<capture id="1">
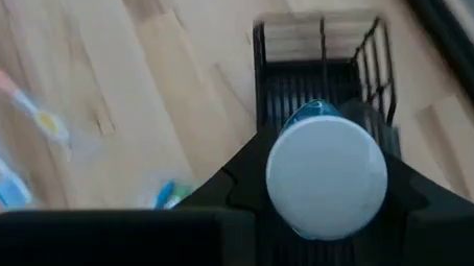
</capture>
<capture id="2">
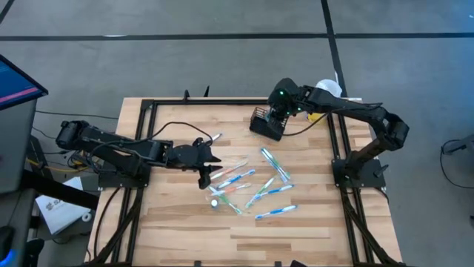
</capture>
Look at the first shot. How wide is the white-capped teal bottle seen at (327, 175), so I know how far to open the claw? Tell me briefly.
roughly 0.024 m
